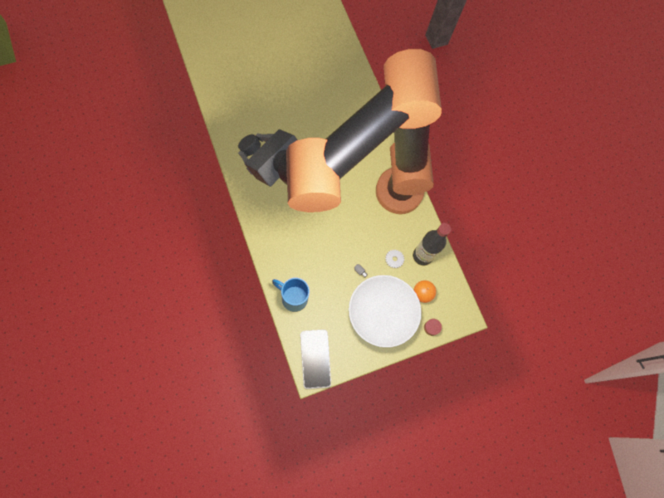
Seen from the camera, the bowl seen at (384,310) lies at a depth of 1.5 meters.
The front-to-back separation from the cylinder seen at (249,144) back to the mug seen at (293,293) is 0.2 meters.
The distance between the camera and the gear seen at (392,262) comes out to 1.6 meters.
